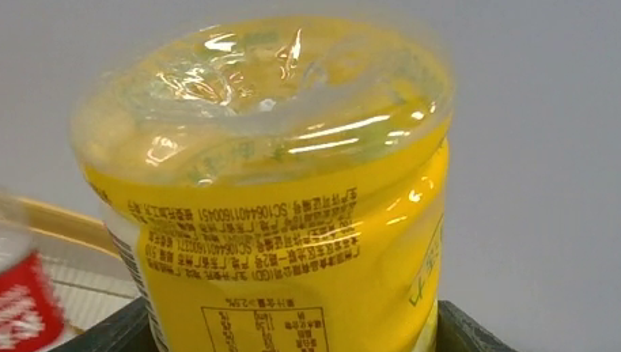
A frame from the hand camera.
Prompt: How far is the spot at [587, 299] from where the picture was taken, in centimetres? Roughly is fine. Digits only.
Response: 84

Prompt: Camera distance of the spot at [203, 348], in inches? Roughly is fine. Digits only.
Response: 4

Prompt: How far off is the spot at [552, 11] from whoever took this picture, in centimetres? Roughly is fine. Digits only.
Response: 52

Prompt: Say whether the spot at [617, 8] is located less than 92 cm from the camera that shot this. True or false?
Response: true

